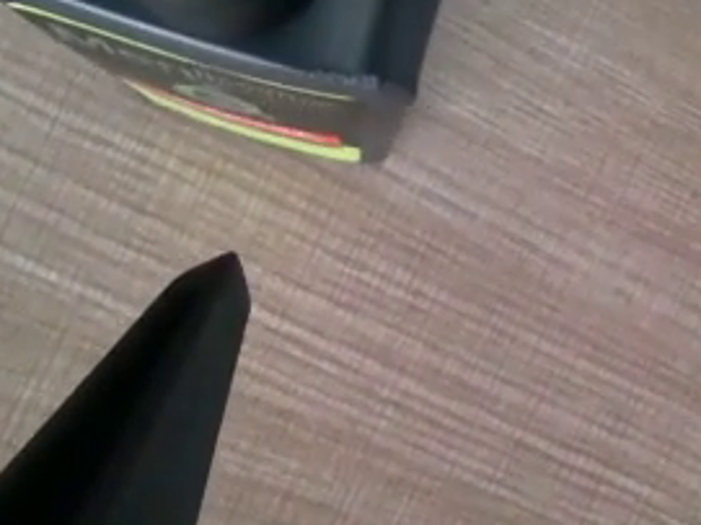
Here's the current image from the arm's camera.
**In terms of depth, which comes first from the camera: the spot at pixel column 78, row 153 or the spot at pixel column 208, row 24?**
spot at pixel column 208, row 24

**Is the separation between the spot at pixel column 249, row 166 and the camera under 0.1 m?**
No.

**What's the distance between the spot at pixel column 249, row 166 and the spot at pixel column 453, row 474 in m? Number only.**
0.10

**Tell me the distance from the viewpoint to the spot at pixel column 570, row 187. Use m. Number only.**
0.23

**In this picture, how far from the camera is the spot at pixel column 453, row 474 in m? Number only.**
0.23

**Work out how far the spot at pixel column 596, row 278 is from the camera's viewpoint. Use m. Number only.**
0.23

